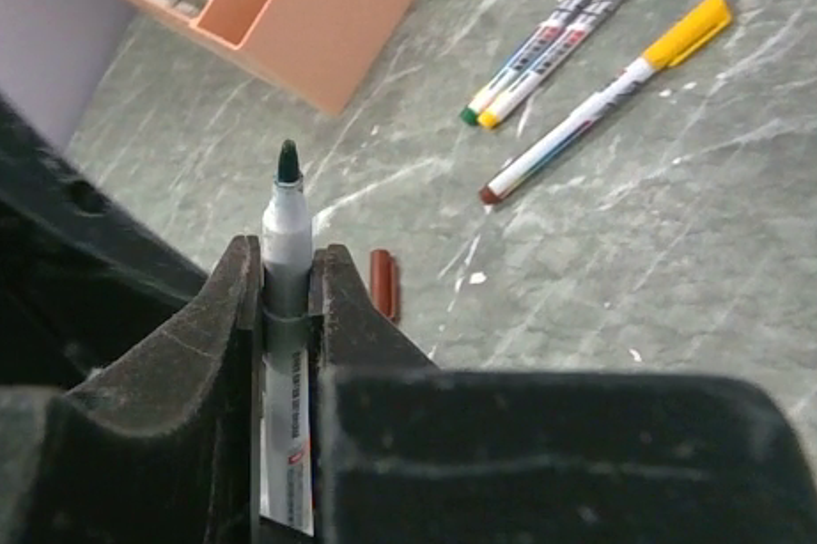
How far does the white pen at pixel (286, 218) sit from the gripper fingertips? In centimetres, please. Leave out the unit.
2.6

